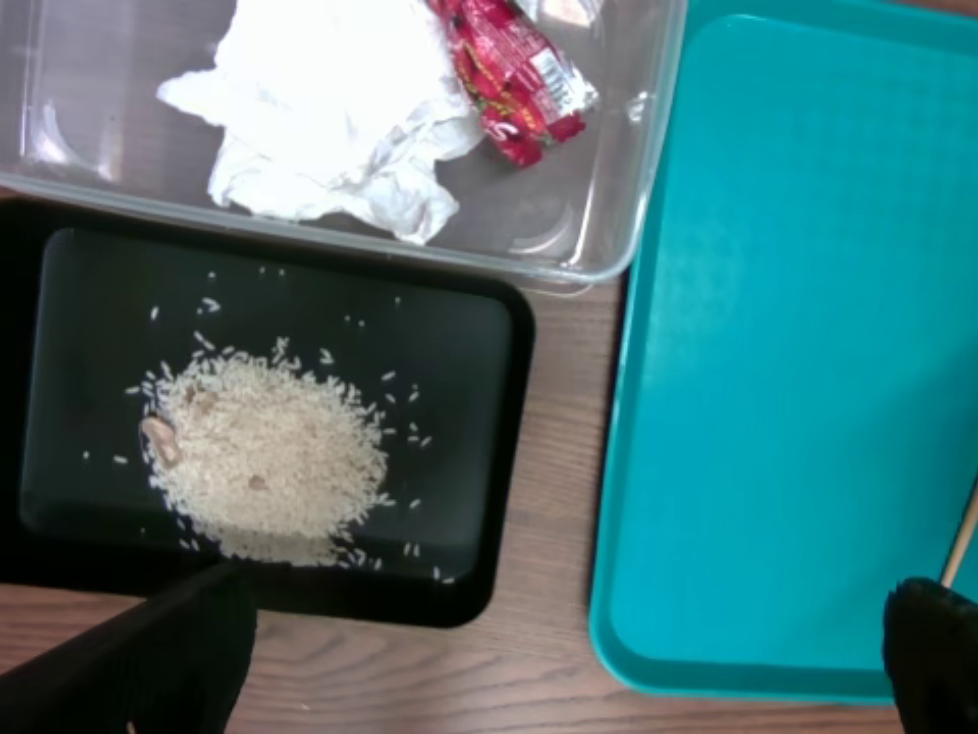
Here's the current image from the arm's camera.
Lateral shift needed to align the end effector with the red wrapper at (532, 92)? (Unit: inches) left 0.8
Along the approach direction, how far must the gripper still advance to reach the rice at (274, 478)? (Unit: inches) 9.2
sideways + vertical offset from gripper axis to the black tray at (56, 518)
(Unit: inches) left 11.2, down 6.3
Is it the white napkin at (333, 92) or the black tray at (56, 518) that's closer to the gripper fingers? white napkin
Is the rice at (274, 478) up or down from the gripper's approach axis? down
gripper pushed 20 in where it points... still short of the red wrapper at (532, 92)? no
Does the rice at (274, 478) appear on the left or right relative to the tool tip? left
